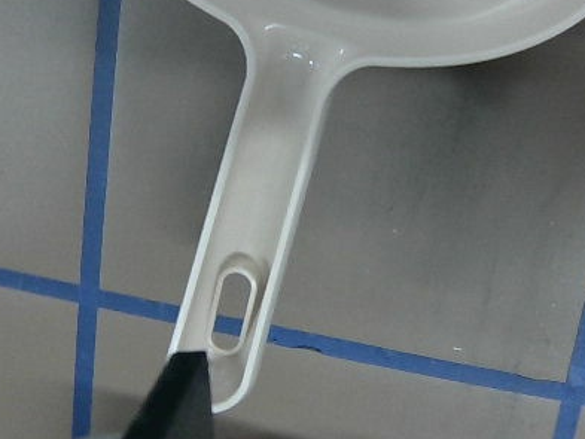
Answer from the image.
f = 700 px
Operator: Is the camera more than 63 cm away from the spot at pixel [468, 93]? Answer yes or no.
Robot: No
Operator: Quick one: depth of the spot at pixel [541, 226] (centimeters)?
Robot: 27.9
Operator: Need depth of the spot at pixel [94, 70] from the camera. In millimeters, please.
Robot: 292
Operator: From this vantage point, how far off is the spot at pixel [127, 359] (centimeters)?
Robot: 33.8
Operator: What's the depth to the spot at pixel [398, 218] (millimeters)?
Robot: 290
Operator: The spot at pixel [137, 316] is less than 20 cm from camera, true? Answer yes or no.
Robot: No
